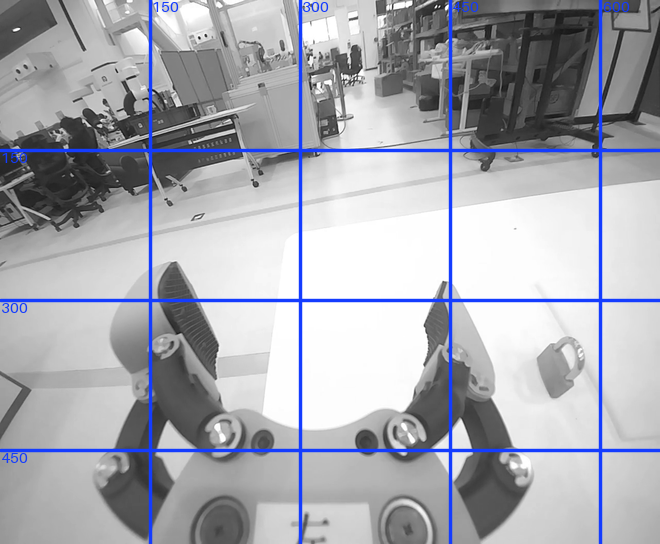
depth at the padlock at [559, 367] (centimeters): 22
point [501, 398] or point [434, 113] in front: point [501, 398]
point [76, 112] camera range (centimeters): 352
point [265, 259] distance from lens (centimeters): 156
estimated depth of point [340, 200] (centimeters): 190
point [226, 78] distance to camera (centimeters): 335
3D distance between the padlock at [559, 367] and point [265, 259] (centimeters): 146
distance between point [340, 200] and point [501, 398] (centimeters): 180
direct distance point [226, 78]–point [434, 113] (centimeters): 291
